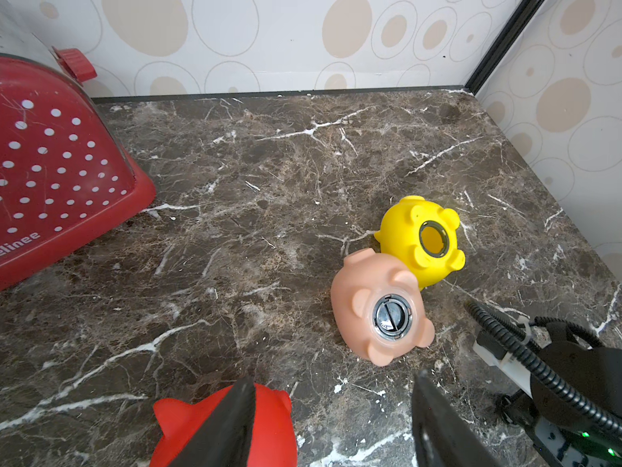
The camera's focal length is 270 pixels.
**Question:** I need the approach-axis distance from the fingertips to the yellow plastic piggy bank at (417, 234).
**Answer:** about 23.9 cm

**Question:** Left or right of the claw is the yellow plastic piggy bank at (417, 234)?
**Answer:** right

**Question:** Would a 7 cm advance of the TCP along its approach vector fall short of the peach-pink plastic piggy bank at (382, 322)? Return a boolean.
**Answer:** true

